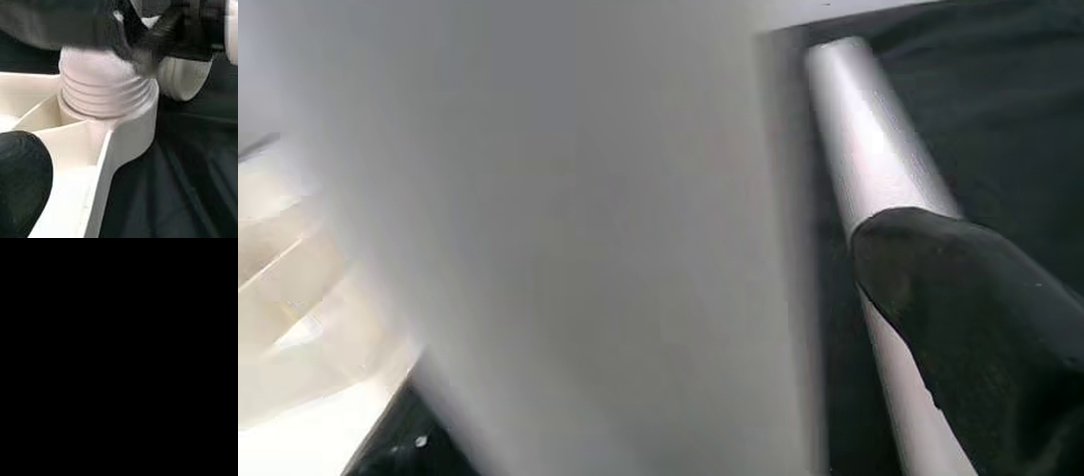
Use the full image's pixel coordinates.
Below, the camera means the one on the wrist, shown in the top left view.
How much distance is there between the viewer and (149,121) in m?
0.203

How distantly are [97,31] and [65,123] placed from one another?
58 mm

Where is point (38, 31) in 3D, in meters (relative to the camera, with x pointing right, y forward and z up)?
(-0.030, 0.173, 0.033)

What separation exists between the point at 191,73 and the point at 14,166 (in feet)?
0.532

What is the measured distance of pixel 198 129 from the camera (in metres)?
0.223

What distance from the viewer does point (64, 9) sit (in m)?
0.159

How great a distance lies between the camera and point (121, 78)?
0.182m

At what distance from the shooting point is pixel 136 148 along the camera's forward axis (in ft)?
0.683

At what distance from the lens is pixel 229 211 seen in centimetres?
18.6

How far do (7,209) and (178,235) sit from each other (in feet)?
0.375

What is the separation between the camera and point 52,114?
207 millimetres

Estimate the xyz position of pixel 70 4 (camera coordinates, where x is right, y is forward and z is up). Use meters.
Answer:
(-0.017, 0.158, 0.040)

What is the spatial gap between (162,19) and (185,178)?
0.238ft

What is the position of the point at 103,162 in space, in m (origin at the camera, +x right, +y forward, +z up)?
(-0.005, 0.169, -0.016)

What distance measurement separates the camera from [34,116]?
0.199 metres

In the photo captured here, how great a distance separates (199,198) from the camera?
19.2 centimetres
